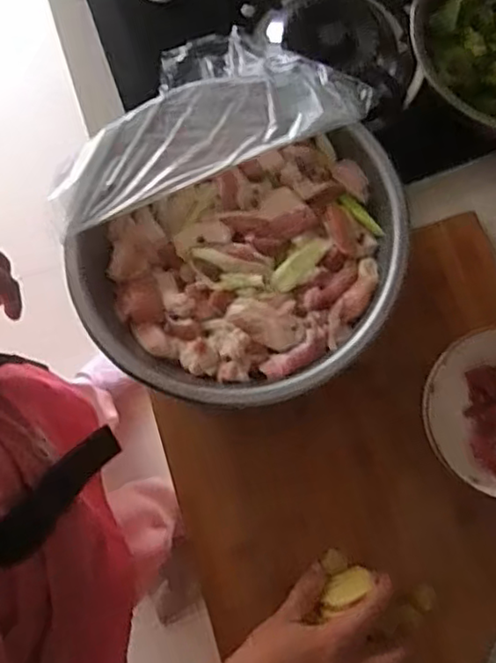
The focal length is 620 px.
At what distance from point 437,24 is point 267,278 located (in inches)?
12.70

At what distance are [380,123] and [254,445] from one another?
35.6 centimetres

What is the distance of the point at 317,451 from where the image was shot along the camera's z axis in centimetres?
60.8

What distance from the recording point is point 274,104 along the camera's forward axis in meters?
0.565

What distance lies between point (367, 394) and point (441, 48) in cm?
36.1

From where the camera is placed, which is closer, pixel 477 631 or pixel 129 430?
pixel 477 631

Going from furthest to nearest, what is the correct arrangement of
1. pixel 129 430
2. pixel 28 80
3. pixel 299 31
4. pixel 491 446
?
pixel 28 80, pixel 129 430, pixel 299 31, pixel 491 446

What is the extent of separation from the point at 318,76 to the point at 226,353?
0.276 m

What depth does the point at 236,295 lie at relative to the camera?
1.827 feet

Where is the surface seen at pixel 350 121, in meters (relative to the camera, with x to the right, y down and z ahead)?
(0.096, -0.195, 0.556)

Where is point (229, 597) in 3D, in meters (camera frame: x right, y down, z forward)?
(-0.014, 0.223, 0.559)

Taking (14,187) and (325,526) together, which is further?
(14,187)

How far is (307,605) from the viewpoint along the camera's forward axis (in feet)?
1.802

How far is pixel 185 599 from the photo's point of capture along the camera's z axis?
4.478 feet

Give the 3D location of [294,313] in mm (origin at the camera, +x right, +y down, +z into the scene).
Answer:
(42, -17, 555)

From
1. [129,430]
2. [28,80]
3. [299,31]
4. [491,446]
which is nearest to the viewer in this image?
[491,446]

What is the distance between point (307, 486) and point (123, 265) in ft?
0.883

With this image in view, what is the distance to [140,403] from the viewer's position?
1.437 metres

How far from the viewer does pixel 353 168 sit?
57.5cm

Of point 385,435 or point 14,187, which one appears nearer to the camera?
point 385,435

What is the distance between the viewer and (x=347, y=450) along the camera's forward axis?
1.980ft

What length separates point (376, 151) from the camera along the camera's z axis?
55.8cm

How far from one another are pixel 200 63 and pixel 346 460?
0.437 meters
